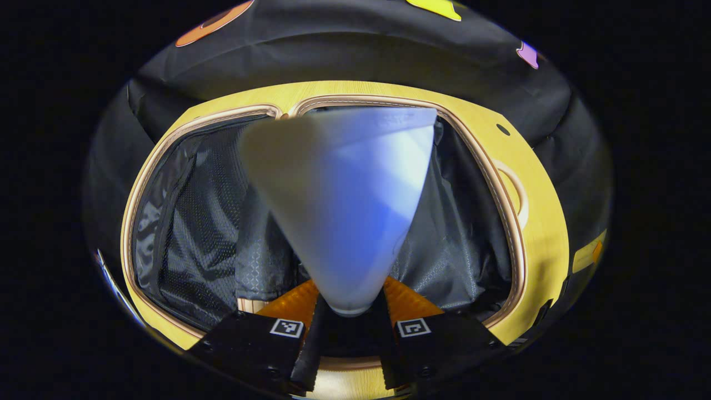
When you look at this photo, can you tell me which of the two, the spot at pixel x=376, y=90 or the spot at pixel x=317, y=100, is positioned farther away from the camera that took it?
the spot at pixel x=376, y=90
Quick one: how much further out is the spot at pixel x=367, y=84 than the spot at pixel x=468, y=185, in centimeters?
17.5 centimeters
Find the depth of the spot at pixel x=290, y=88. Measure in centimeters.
32.7 centimeters
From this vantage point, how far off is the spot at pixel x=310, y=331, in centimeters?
6.4 centimeters
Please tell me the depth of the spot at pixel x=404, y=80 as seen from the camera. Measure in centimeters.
35.6 centimeters
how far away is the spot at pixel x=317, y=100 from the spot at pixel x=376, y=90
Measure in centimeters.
24.1 centimeters
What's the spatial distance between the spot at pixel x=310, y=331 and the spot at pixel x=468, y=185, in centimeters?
21.9 centimeters
